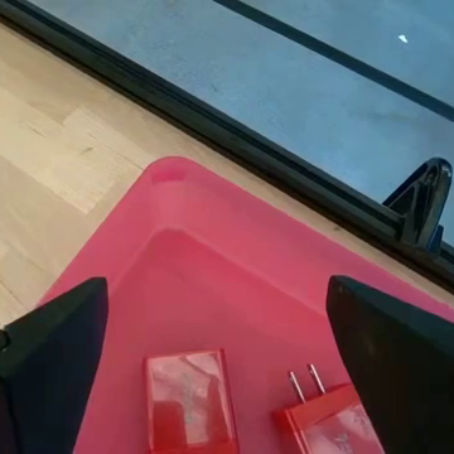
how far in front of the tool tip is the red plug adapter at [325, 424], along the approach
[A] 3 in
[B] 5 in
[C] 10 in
[A] 3 in
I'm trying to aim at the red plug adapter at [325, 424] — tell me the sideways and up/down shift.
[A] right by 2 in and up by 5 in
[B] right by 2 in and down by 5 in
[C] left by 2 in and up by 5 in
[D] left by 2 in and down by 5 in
[B] right by 2 in and down by 5 in
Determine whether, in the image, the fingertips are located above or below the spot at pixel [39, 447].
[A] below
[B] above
[B] above
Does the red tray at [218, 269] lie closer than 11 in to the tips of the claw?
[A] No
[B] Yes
[B] Yes
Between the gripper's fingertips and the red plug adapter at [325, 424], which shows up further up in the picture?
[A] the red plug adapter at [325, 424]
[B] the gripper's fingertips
[B] the gripper's fingertips
